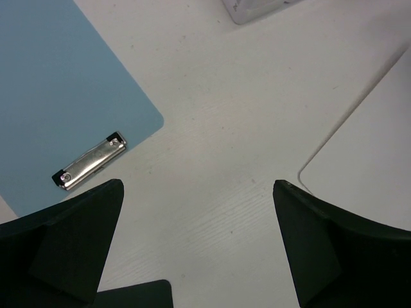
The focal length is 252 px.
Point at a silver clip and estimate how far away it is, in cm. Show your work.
Position in the image: (90, 163)
Edge pixels: (56, 186), (124, 138)
Size in pixels = sqrt((124 - 56)^2 + (186 - 138)^2) = 83 px
True size: about 10.2 cm
Depth = focal length * true size / size in pixels = 252 * 10.2 / 83 = 31.0 cm
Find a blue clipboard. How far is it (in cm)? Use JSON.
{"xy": [64, 96], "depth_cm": 32.6}
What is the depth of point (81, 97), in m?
0.330
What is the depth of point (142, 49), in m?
0.350
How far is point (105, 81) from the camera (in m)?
0.337
